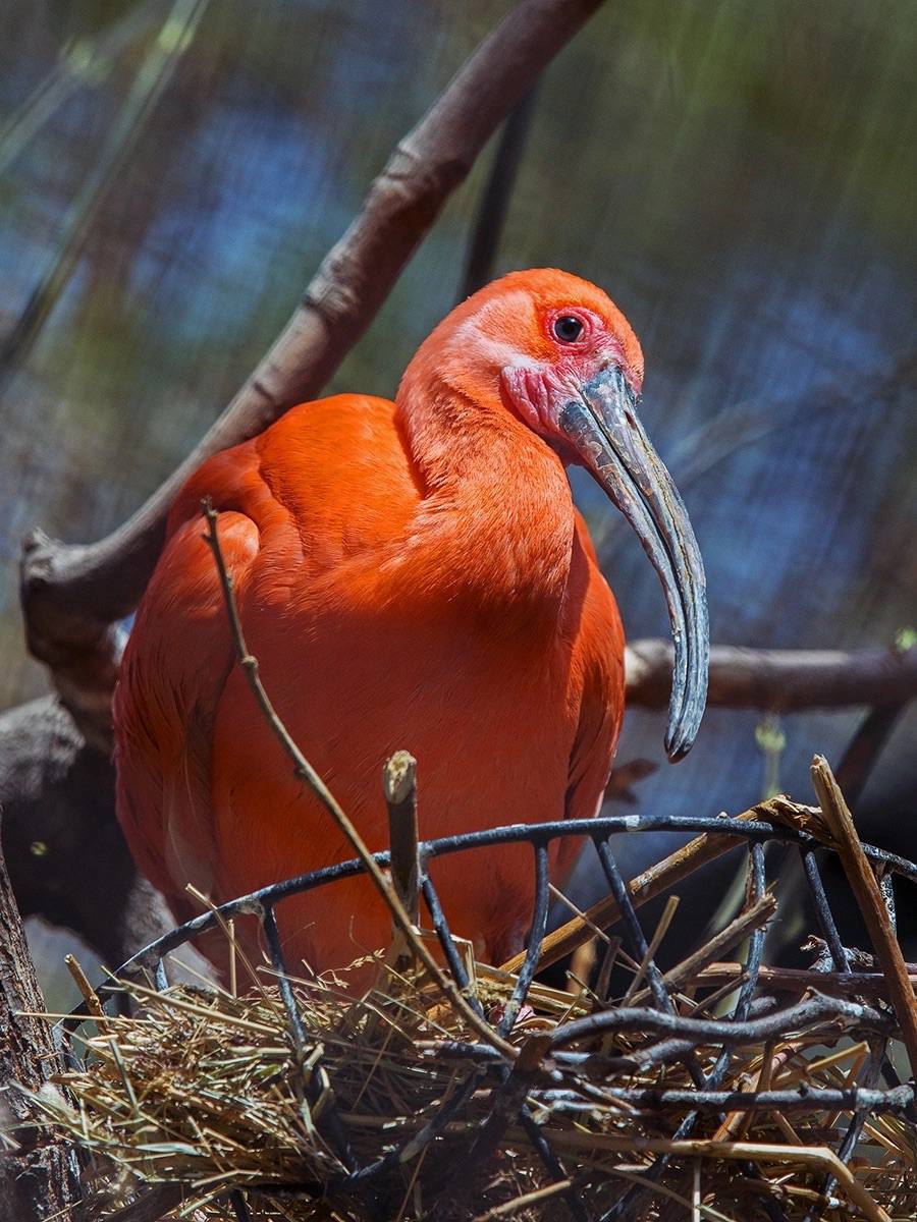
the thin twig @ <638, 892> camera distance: 81.3 cm
